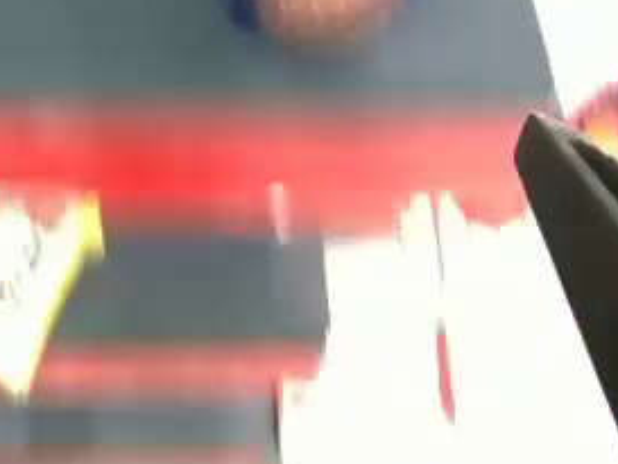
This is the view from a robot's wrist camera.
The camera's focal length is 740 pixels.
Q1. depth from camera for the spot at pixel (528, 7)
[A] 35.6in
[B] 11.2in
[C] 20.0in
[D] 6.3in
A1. B

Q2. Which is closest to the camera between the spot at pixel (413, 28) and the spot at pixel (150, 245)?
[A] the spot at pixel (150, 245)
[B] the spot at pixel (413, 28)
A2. B

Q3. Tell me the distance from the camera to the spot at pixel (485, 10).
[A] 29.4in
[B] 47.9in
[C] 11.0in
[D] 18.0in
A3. C

